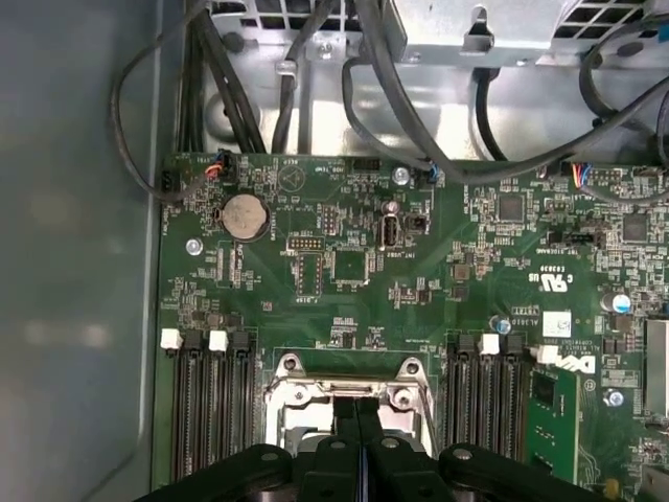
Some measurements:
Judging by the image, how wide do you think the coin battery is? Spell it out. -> two centimetres
